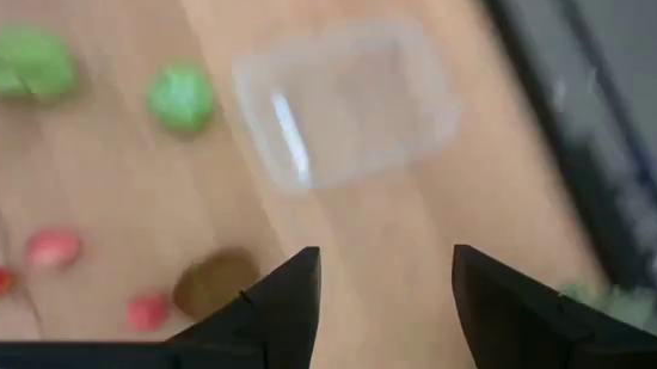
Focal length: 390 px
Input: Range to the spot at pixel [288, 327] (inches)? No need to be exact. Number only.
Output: 3
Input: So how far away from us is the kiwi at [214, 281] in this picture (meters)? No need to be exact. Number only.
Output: 0.28
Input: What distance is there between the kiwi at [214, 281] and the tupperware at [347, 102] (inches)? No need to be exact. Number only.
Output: 8
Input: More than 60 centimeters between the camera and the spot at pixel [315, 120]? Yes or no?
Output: no
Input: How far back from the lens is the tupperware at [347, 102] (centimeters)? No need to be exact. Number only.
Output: 37
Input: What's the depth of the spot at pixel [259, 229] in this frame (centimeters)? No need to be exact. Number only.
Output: 34
